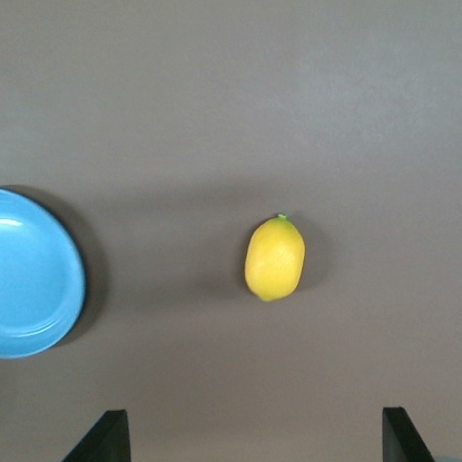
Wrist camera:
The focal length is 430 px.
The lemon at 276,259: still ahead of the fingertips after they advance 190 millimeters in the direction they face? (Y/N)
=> Y
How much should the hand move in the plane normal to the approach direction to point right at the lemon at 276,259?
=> right: 4 millimeters, up: 25 millimeters
